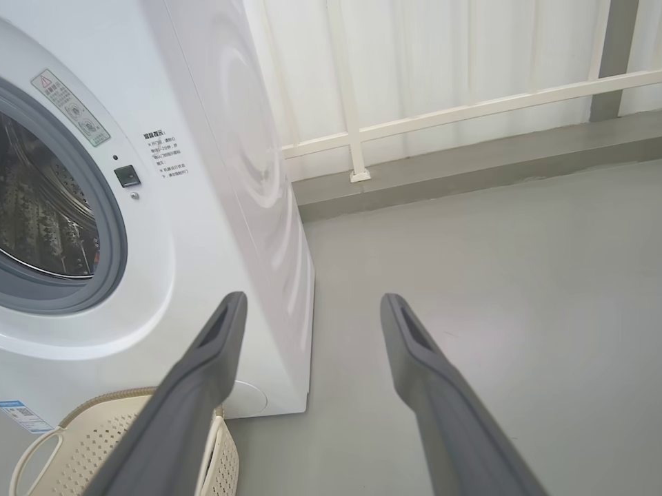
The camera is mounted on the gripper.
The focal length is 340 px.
Query: Tell me if the spot at pixel (536, 443) is beyond 0.7 m from the camera. Reply YES or NO.
Result: NO
Query: Estimate the real-world distance between the spot at pixel (137, 115) and the spot at pixel (376, 191). (in m)
Result: 0.969 m
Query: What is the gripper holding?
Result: The gripper isn't holding anything.
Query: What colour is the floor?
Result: Grey
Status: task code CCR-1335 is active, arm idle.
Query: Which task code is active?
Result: CCR-1335
Query: More than 0.6 m between the camera and the spot at pixel (511, 124)? Reply YES or NO.
Result: YES
Query: Not the pixel distance, the real one: how far is the spot at pixel (238, 413) from the white railing seen at (483, 103) in m?
Result: 1.239 m
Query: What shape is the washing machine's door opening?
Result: Round
